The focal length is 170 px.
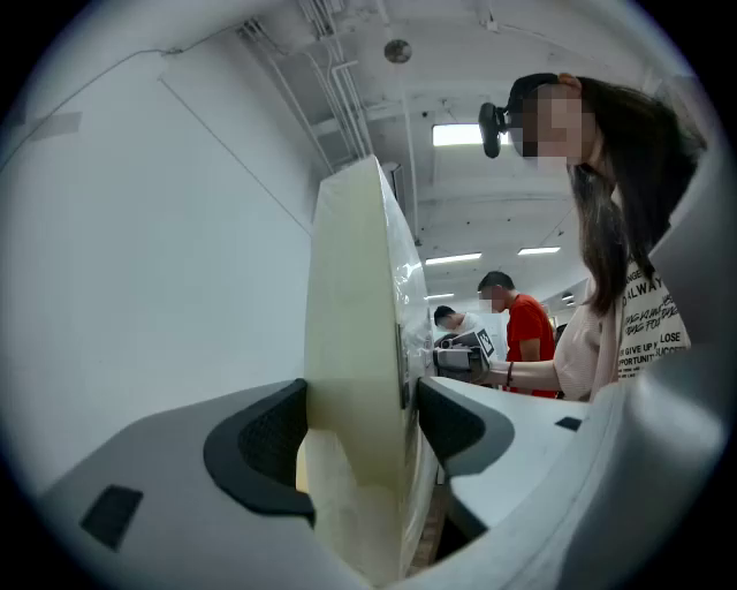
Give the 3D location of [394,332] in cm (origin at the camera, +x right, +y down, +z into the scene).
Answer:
(1.5, 2.2, 9.6)

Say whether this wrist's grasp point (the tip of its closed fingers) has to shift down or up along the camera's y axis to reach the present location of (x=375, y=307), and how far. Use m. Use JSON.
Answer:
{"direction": "up", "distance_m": 0.046}

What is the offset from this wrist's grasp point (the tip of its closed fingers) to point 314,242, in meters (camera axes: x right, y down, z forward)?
(-0.046, -0.090, 0.009)

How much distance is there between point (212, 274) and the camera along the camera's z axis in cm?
63.5

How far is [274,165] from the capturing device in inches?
39.32

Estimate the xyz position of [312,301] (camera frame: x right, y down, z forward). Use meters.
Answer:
(-0.036, 0.005, 0.111)

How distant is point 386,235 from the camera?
4.20 inches

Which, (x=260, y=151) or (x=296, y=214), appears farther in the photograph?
(x=296, y=214)

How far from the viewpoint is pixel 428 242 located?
3.677 meters

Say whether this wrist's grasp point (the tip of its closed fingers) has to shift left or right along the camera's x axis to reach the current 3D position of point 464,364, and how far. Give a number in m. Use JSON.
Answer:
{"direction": "right", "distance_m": 0.145}

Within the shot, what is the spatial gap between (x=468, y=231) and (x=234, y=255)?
4.328 metres

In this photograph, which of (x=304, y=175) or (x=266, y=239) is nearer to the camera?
(x=266, y=239)

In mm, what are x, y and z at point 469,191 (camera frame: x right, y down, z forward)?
(1636, -1655, 2338)

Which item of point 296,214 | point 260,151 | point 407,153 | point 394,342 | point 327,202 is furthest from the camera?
point 407,153

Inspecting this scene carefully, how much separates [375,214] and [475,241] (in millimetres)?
4872

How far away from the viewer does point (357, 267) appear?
0.352 ft

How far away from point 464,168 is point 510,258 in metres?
4.038

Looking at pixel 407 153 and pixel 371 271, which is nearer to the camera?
pixel 371 271

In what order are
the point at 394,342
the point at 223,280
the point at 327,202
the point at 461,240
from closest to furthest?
the point at 394,342
the point at 327,202
the point at 223,280
the point at 461,240

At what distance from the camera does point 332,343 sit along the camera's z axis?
102 millimetres

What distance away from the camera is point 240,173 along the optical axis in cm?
73.1

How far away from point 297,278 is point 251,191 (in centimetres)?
69.1

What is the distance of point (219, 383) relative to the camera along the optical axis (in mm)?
602

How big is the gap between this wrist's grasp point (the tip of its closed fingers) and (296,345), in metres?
1.291

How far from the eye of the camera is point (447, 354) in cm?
25.0

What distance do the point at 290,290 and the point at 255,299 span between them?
1.117ft

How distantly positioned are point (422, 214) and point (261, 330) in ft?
10.745
